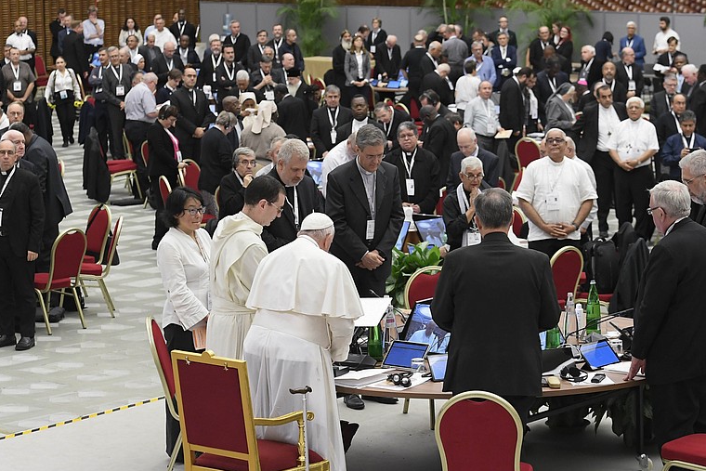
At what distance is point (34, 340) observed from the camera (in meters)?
19.7

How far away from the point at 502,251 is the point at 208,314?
2.67 m

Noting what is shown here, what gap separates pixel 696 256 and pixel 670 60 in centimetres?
2779

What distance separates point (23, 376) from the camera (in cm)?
1791

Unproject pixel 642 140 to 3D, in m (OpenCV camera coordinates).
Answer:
(2.70, -0.89, 24.03)

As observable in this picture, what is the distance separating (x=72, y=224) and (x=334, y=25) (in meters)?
24.2

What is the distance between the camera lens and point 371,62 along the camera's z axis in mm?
38882

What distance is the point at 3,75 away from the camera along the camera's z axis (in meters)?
35.5

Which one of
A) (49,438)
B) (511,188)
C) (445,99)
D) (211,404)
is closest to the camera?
(211,404)

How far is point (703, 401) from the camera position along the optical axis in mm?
11727

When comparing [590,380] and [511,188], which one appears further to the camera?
[511,188]

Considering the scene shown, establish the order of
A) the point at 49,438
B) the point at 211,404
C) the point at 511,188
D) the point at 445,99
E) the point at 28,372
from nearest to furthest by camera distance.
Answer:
the point at 211,404 < the point at 49,438 < the point at 28,372 < the point at 511,188 < the point at 445,99

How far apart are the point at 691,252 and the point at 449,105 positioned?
20919mm

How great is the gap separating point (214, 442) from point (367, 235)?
5.66m

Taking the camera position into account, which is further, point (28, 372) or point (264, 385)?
point (28, 372)

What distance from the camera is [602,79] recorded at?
35018mm

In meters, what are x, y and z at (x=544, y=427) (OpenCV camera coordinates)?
(1.11, 1.11, 14.83)

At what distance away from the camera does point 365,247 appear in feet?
53.9

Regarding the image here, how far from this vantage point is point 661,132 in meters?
25.8

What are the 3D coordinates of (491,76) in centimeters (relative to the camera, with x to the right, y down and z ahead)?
(206, -235, 3810)

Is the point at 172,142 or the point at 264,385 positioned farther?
the point at 172,142

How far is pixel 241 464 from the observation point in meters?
11.0

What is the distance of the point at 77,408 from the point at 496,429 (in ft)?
21.1
